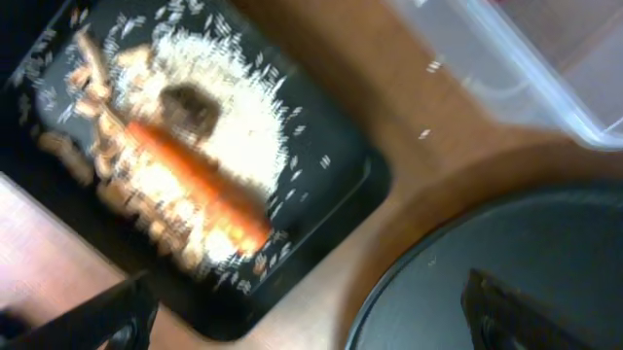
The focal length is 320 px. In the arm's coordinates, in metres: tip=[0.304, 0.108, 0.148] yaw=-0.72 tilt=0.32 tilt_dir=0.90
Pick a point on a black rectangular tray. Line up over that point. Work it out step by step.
Black rectangular tray: pixel (343, 189)
Where the gripper would land: (315, 191)
Offset right in the picture ~ 0.021 m
Offset up in the picture ~ 0.002 m
Picture right, in the arm's axes = (cos(yaw), sin(yaw)) = (cos(-0.72), sin(-0.72)) = (0.752, -0.659)
Picture up, in the arm's axes = (-sin(yaw), cos(yaw)) = (0.659, 0.752)
Move = offset right * picture right + offset up * picture up = 0.021 * (0.752, -0.659) + 0.002 * (0.659, 0.752) = (0.017, -0.012) m
Target = tip + move = (0.304, 0.108) + (0.017, -0.012) = (0.321, 0.096) m
Distance to move = sqrt(0.017**2 + (-0.012)**2) = 0.021 m
Lined up before the move (within 0.02 m)? 0.021 >= 0.02, so no
